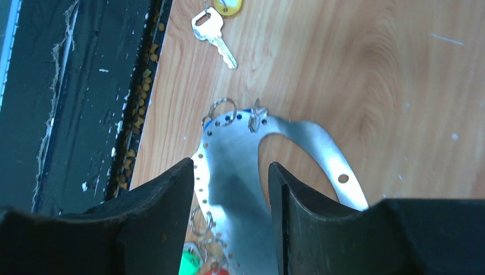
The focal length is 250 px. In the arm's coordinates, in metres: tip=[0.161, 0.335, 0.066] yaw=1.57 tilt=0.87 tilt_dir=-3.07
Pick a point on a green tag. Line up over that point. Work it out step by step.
Green tag: pixel (189, 263)
Going straight down, the gripper lands at: (238, 157)
Offset right in the picture ≈ -0.042 m
Offset up in the picture ≈ -0.090 m
Picture right, in the arm's axes = (cos(yaw), sin(yaw)) = (cos(1.57), sin(1.57)) = (0.001, 1.000)
Picture up, in the arm's axes = (-sin(yaw), cos(yaw)) = (-1.000, 0.001)
Move = offset right × picture right + offset up × picture up = -0.042 × (0.001, 1.000) + (-0.090) × (-1.000, 0.001) = (0.090, -0.042) m
Goal = tip + move = (0.161, 0.335) + (0.090, -0.042) = (0.251, 0.293) m
Distance to move = √(0.090² + (-0.042)²) = 0.099 m
Already lined up (within 0.02 m)? 0.099 ≥ 0.02, so no
